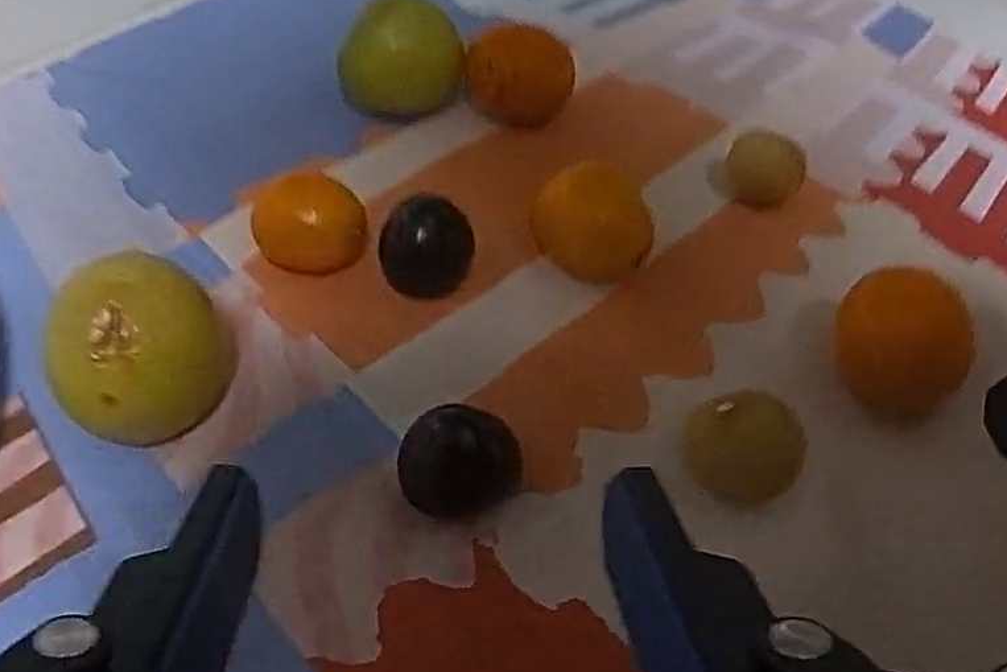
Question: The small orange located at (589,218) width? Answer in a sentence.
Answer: The estimated width of the small orange located at (589,218) is 3.3 centimeters.

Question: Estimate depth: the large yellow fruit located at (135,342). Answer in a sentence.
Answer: From the lens, the large yellow fruit located at (135,342) is about 17.8 centimeters away.

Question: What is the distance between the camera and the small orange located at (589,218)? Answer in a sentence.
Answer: Measured from the camera, the small orange located at (589,218) is 22.5 centimeters away.

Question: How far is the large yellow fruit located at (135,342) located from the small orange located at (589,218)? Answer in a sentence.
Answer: The 3D distance between the large yellow fruit located at (135,342) and the small orange located at (589,218) comes to 12.6 centimeters.

